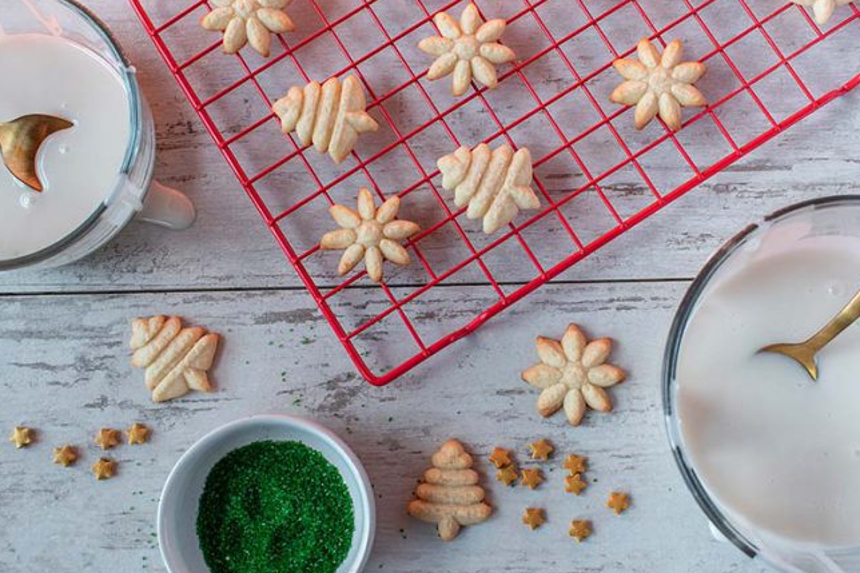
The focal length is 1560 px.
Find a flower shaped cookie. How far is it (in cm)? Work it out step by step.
Location: (369, 235)
Opposite edges: (321, 238), (418, 230)
Span in pixels = √((418 - 321)² + (238 - 230)²) = 97 px
Physical span ≈ 3.9 cm
Depth = focal length × physical span / span in pixels = 1560 × 3.9 / 97 = 62.7 cm
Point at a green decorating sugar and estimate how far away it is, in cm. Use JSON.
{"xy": [274, 521], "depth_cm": 62.2}
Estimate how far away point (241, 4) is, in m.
0.616
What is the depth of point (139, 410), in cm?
64.2
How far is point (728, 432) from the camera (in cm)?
59.1
